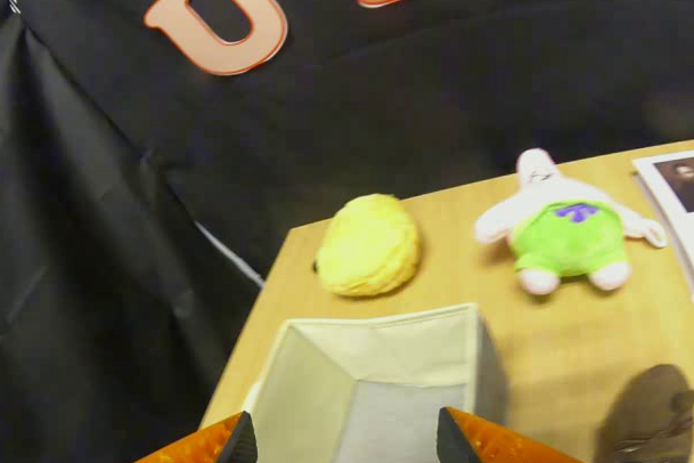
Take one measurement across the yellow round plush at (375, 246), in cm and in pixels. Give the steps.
Physical size ≈ 14.7 cm
Opposite edges: (319, 246), (421, 246)
Size in the image = 421 − 319 = 102 px
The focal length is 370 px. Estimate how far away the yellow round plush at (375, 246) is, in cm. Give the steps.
Distance from the camera = focal length × physical size ÷ size in the image = 370 × 14.7 ÷ 102 = 53.3 cm
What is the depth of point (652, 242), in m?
0.36
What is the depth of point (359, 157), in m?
0.77
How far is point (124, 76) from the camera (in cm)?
71.0
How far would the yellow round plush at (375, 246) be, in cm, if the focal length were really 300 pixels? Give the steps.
Distance from the camera = focal length × physical size ÷ size in the image = 300 × 14.7 ÷ 102 = 43.2 cm
